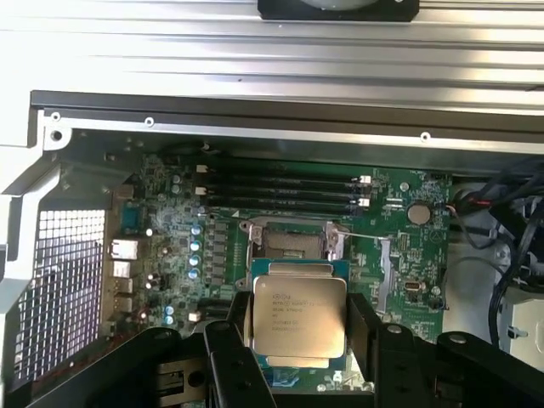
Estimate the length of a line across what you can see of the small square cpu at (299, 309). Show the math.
True span ≈ 4.4 cm
Edges: (298, 366), (300, 260)
Span in pixels = √((300 - 298)² + (366 - 260)²) = 106 px
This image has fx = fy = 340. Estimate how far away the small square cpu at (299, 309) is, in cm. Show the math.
Distance = focal length × true span / span in pixels = 340 × 4.4 / 106 = 14.1 cm
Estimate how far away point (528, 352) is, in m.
0.226
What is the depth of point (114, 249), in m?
0.295
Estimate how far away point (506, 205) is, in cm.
30.2
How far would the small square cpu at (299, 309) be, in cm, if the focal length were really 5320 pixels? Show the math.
Distance = focal length × true span / span in pixels = 5320 × 4.4 / 106 = 220.8 cm
